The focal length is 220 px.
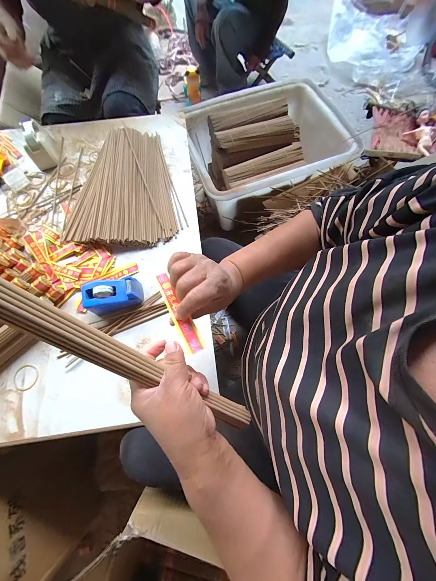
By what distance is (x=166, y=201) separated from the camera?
0.52m

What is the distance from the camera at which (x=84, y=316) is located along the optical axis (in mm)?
434

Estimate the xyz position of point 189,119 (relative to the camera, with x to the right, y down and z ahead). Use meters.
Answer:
(-0.108, -0.645, 0.814)

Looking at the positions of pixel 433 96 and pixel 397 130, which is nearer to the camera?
pixel 397 130

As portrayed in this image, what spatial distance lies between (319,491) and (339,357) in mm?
106

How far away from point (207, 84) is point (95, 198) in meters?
1.45

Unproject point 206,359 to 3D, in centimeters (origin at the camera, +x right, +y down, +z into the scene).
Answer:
(-2.2, 13.2, 41.1)

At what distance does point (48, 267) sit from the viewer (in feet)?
1.52

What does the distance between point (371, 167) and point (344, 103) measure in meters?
0.81

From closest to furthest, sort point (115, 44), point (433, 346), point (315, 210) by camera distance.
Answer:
1. point (433, 346)
2. point (315, 210)
3. point (115, 44)

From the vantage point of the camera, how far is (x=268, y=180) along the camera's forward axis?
687 millimetres

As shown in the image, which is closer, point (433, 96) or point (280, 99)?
point (280, 99)

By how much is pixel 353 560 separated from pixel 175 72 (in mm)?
1950

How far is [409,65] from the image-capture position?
1.25 meters

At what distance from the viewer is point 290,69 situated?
1.27 metres

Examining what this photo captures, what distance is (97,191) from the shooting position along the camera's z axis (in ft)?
1.68

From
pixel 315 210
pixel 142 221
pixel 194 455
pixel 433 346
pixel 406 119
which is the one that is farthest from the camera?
pixel 406 119

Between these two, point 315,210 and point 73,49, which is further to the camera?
point 73,49

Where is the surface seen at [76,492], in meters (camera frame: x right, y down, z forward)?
(-0.423, 0.606, 0.648)

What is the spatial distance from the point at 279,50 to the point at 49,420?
1.75m

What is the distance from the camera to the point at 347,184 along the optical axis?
723 millimetres

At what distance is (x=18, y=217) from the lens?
514mm

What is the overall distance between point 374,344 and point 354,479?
9.3 centimetres
